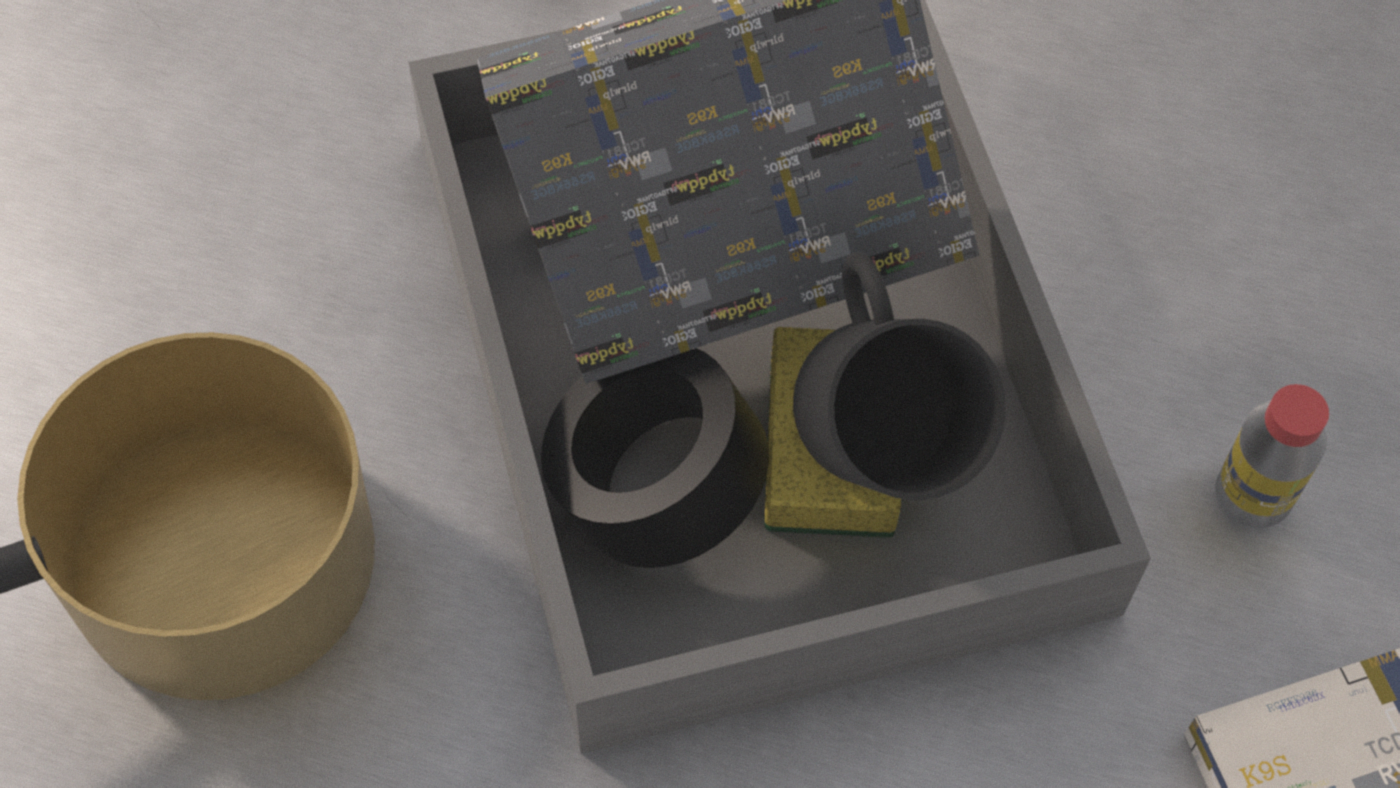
The range from the camera to pixel (x=204, y=559) is one thousand one hundred eighty millimetres.
The Euclidean distance from pixel (x=927, y=586) to the pot at (x=198, y=515) measures three hundred ninety-seven millimetres.
The straight-line distance between the box at (x=725, y=165) and pixel (x=1058, y=50) is three hundred thirty-five millimetres.
Measured from the camera, the bottle at (x=1274, y=457) is one thousand one hundred forty-one millimetres away.
Relative to the camera, the pot at (x=198, y=515) sits at a depth of one thousand one hundred ninety-three millimetres.
From where the picture was taken, the box at (x=725, y=165) is about one thousand one hundred thirteen millimetres away.
The distance between the camera and pixel (x=1058, y=50) comes out to one thousand three hundred fifty-six millimetres.
The estimated distance from pixel (x=455, y=193) to the bottle at (x=1274, y=457) is four hundred sixty-two millimetres.
